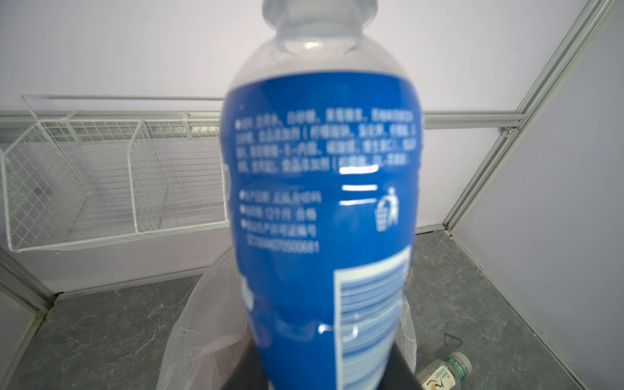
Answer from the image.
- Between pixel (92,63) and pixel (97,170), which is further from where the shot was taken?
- Pixel (97,170).
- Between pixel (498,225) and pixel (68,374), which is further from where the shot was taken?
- Pixel (498,225).
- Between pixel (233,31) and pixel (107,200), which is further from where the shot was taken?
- Pixel (107,200).
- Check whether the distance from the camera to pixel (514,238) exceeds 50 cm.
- Yes.
